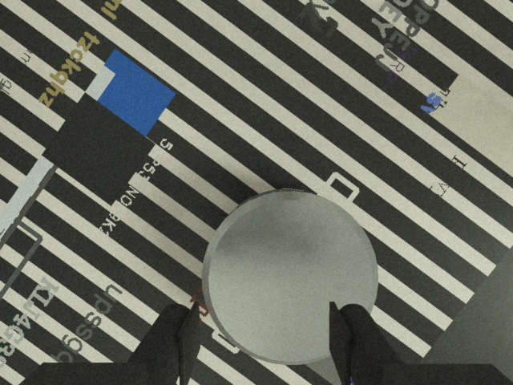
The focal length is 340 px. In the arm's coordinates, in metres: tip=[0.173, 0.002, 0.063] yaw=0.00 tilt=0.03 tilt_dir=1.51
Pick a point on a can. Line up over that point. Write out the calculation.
Can: at (286, 274)
Where the gripper would land: (263, 276)
Gap right in the image ≈ 0.011 m
Gap up in the image ≈ 0.000 m
Image right, in the arm's axes = (cos(yaw), sin(yaw)) = (cos(0.00), sin(0.00)) = (1.000, 0.000)
Image up, in the arm's axes = (-sin(yaw), cos(yaw)) = (0.000, 1.000)
Move = gap right * image right + gap up * image up = 0.011 * (1.000, 0.000) + 0.000 * (0.000, 1.000) = (0.011, 0.000) m
New position = tip + move = (0.173, 0.002) + (0.011, 0.000) = (0.184, 0.002) m
Length of the move = sqrt(0.011^2 + 0.000^2) = 0.011 m
Lined up to begin with (within 0.02 m)? 0.011 < 0.02, so yes
